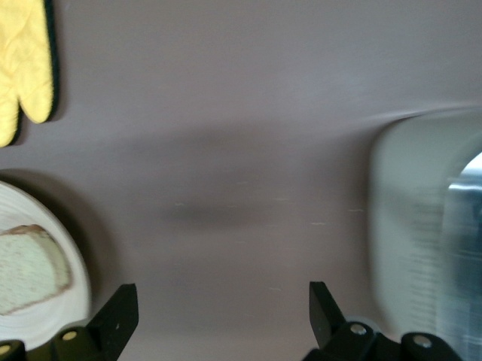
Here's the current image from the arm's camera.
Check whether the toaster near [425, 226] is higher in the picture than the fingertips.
yes
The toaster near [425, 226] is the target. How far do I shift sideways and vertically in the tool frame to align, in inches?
5.6 right, 0.9 up
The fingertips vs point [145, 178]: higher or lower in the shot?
lower
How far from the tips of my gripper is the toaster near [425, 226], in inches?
5.9
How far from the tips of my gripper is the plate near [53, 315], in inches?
15.8
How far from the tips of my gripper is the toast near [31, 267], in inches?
15.1
